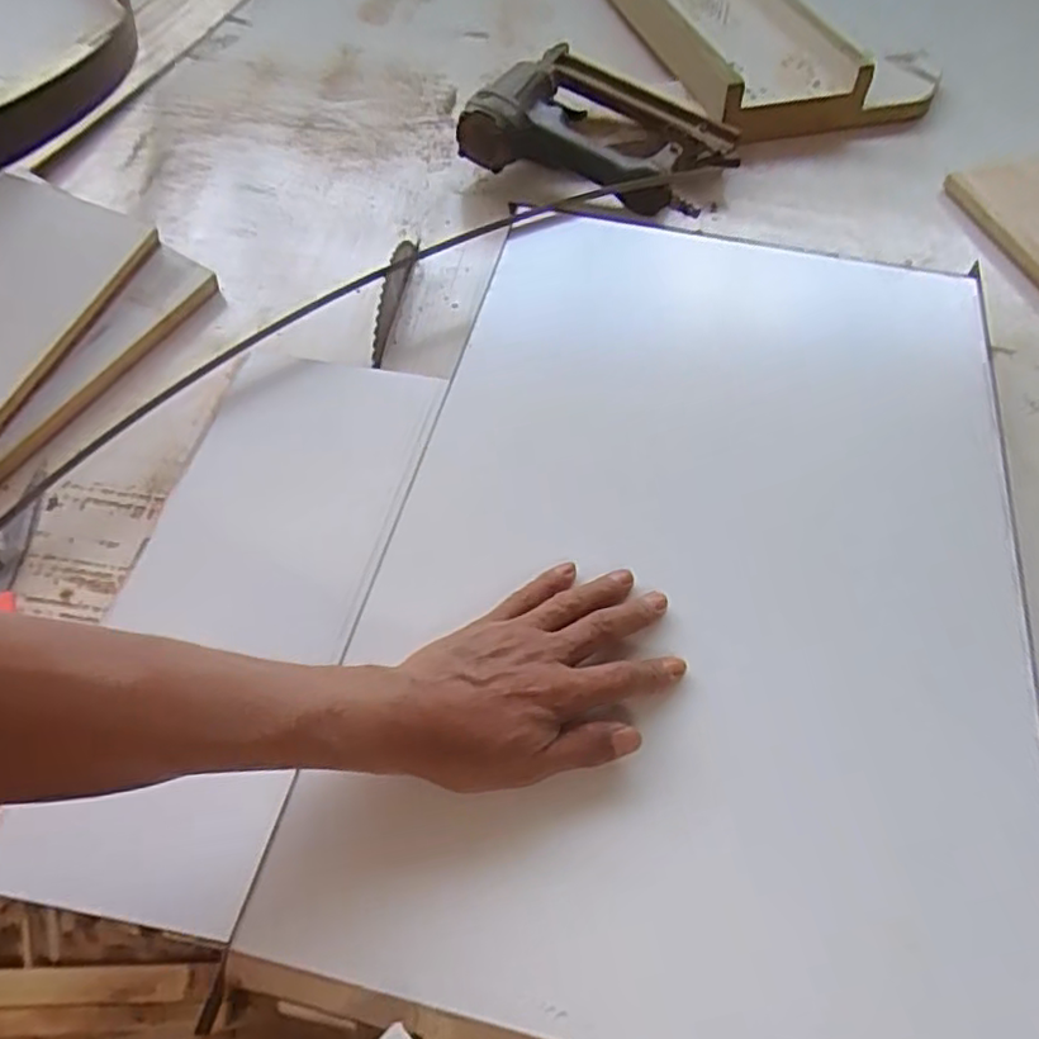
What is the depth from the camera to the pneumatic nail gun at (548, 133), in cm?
71.2
